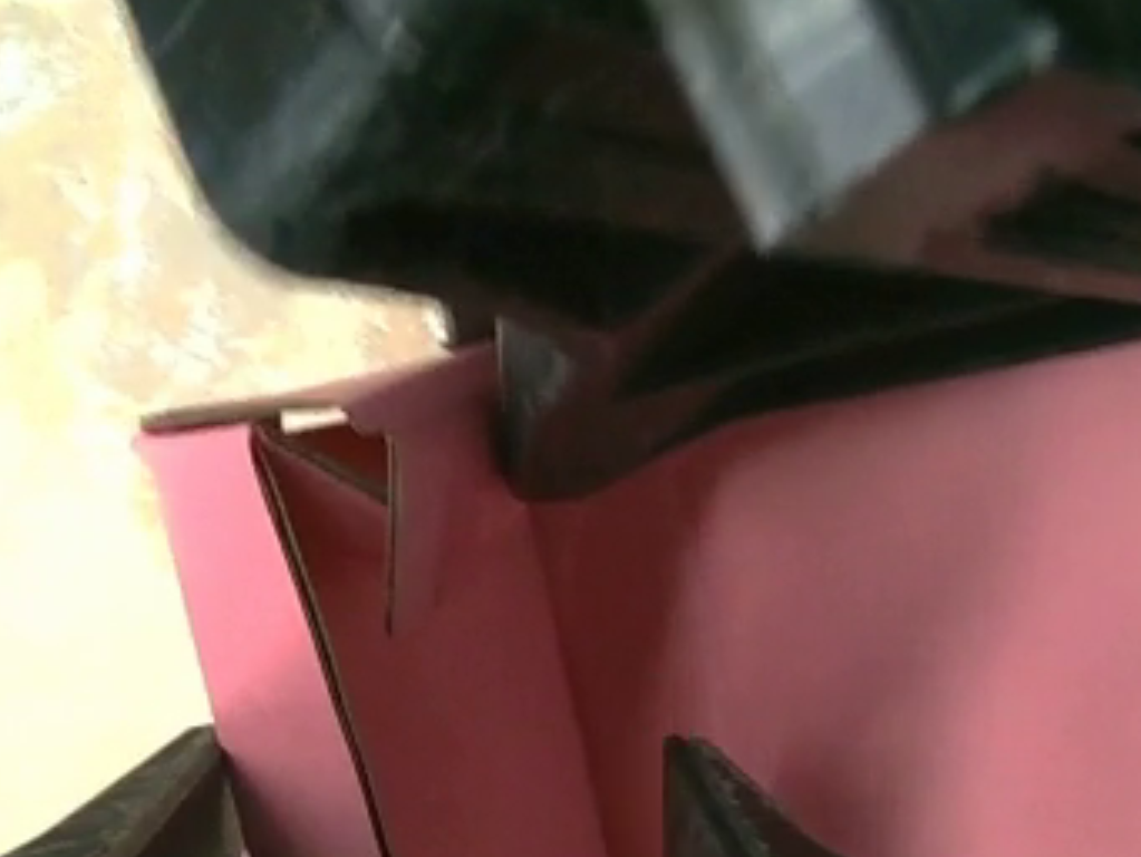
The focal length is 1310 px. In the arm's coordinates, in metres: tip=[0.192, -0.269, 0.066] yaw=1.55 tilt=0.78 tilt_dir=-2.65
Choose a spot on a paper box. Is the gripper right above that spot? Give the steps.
Paper box: at (436, 835)
Spot straight below the gripper: (451, 758)
Gap right in the image: about -0.006 m
Gap up in the image: about -0.014 m
Image right, in the arm's axes = (cos(yaw), sin(yaw)) = (cos(1.55), sin(1.55)) = (0.021, 1.000)
Image up, in the arm's axes = (-sin(yaw), cos(yaw)) = (-1.000, 0.021)
Move = gap right * image right + gap up * image up = -0.006 * (0.021, 1.000) + (-0.014) * (-1.000, 0.021) = (0.014, -0.006) m
Goal = tip + move = (0.192, -0.269) + (0.014, -0.006) = (0.206, -0.275) m
Length of the move = sqrt(0.014^2 + (-0.006)^2) = 0.015 m
Lined up (within 0.02 m)? 0.015 < 0.02, so yes
